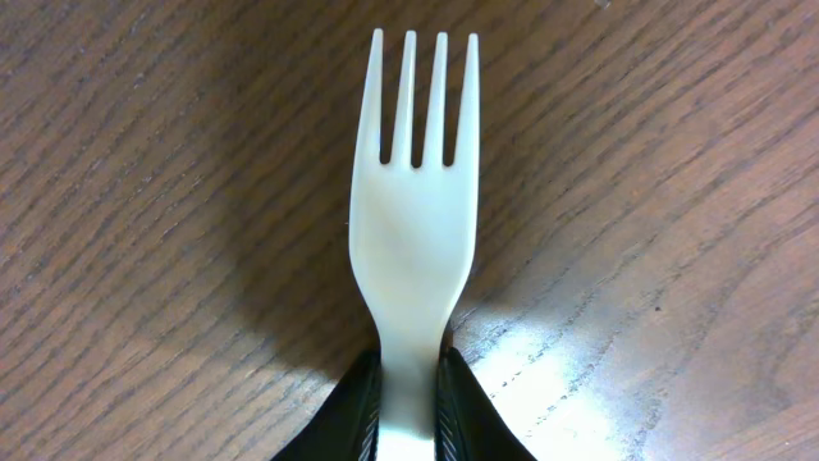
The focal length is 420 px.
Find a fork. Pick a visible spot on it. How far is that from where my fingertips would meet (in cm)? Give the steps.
Where the fingertips would meet: at (404, 381), depth ≈ 9.5 cm
Fork: at (413, 204), depth ≈ 8.3 cm
Ahead = object depth − fingertip depth = 8.3 − 9.5 = -1.2 cm
Right of the fingertips ≈ 0.2 cm
Down from the fingertips ≈ -4.0 cm
Distance = √(ahead² + right² + down²) = √((-1.2)² + 0.2² + (-4.0)²) = 4.2 cm
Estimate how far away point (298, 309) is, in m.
0.09
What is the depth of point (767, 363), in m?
0.09
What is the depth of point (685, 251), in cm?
8.8
